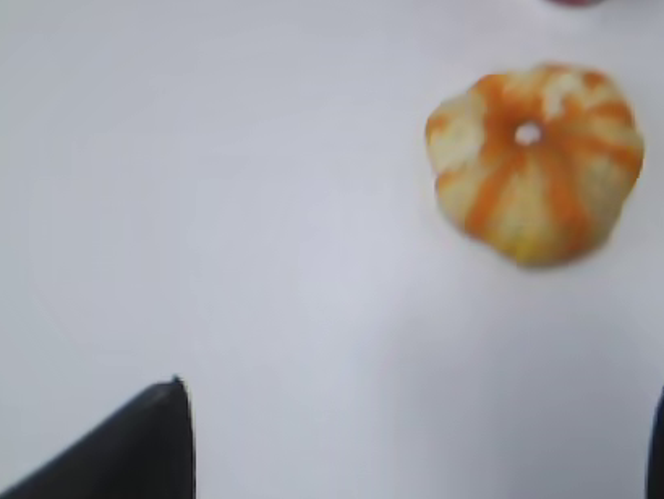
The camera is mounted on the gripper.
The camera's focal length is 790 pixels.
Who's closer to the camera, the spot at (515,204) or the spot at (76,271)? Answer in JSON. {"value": "spot at (515,204)"}
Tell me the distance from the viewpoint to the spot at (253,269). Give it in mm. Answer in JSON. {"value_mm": 417}
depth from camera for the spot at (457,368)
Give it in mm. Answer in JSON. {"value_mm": 398}
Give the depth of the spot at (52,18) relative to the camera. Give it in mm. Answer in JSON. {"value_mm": 445}
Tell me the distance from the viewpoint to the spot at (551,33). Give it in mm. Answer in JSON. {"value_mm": 410}
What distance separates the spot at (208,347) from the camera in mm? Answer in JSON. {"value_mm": 416}
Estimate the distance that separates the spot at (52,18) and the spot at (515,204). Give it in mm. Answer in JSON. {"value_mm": 270}
